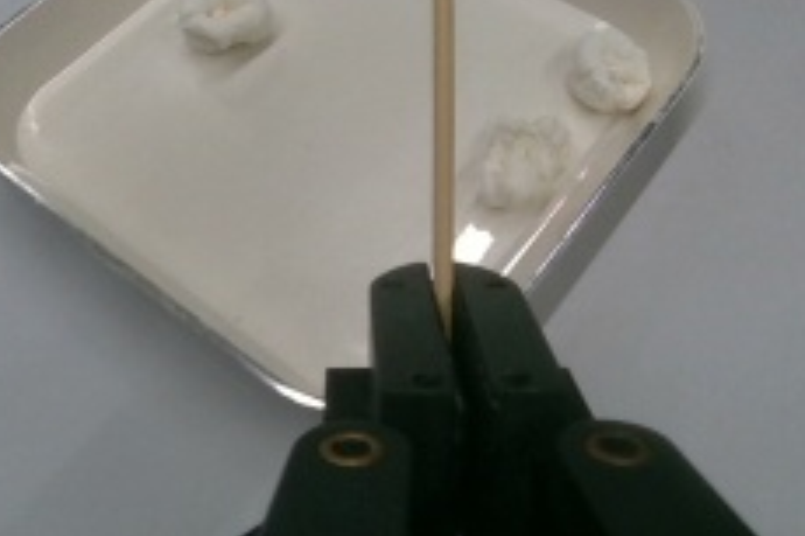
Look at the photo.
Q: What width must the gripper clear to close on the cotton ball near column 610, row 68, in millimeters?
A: I'd estimate 22 mm.
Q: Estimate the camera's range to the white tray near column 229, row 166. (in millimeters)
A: I'd say 197 mm.
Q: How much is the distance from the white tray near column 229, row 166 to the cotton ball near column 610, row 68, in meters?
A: I'd say 0.101 m.
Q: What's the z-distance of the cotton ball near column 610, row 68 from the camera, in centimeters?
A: About 19.4 cm.
